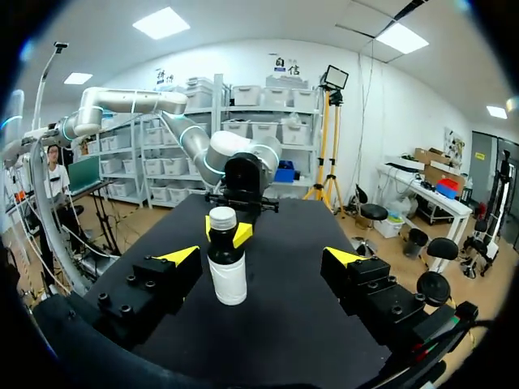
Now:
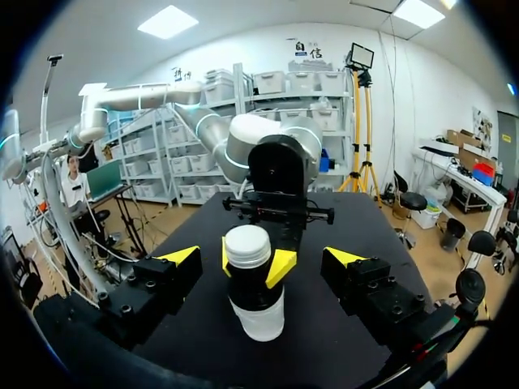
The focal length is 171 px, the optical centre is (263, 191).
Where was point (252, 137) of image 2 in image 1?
[228, 150]
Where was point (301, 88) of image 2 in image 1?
[275, 103]
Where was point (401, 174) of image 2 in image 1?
[362, 187]
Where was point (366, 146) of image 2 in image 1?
[332, 160]
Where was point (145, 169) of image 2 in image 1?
[119, 168]
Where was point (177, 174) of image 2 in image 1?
[150, 176]
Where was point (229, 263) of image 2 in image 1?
[212, 228]
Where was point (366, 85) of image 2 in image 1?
[337, 104]
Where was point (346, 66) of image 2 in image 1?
[320, 85]
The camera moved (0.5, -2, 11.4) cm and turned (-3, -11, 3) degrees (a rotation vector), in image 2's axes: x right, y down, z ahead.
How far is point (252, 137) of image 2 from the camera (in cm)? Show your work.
Match in image 1: (228, 150)
Lens distortion: small
Without the rotation = (228, 150) rotated by (3, 11, -3) degrees = (259, 142)
Shift in x = 259 - 252 = 7 px, too small to triangulate
Depth: about 34.2 cm
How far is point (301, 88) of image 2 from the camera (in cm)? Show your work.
Match in image 1: (275, 103)
Lens distortion: too large to triangulate
Depth: about 150.3 cm
